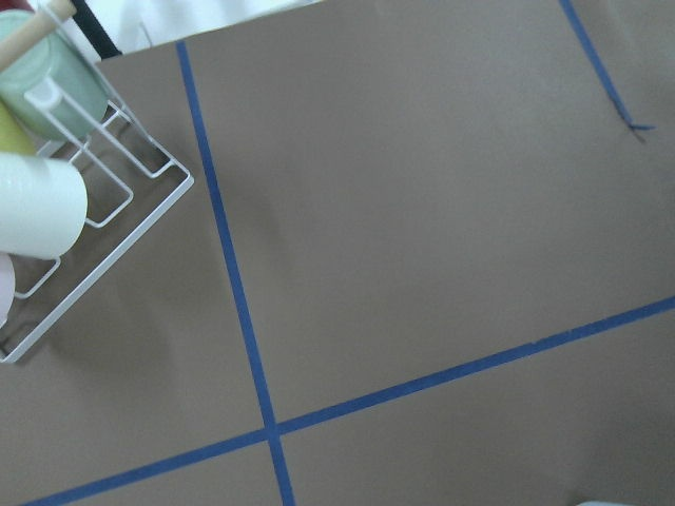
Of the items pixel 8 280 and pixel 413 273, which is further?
pixel 413 273

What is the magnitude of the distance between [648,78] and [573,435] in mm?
358

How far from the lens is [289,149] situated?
1.564 feet

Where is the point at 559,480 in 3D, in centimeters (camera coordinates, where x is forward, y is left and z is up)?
(39.3, -17.8, -18.0)

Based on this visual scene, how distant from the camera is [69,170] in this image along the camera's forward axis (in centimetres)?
36.4

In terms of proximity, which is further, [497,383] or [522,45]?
[522,45]

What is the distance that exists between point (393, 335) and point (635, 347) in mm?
207

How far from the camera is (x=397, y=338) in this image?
426mm

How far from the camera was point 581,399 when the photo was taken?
0.41 m

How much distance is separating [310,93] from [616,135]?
30.1 cm

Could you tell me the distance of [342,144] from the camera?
47.7 centimetres

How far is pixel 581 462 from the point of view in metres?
0.40

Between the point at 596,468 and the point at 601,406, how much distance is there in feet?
0.16

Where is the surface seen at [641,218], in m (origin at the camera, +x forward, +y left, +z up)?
(0.450, -0.279, 0.034)

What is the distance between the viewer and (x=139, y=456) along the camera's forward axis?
1.328 ft

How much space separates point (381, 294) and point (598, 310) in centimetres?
19.0

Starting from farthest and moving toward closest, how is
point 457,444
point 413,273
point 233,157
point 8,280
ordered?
point 233,157
point 413,273
point 457,444
point 8,280

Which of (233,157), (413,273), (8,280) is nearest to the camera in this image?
(8,280)

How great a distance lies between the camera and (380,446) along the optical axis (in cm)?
40.3

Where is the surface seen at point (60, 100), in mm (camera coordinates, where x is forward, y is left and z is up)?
(353, 200, 112)

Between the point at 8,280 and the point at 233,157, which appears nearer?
the point at 8,280

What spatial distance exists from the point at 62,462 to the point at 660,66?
0.67 metres

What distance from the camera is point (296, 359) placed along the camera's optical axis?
0.42 meters
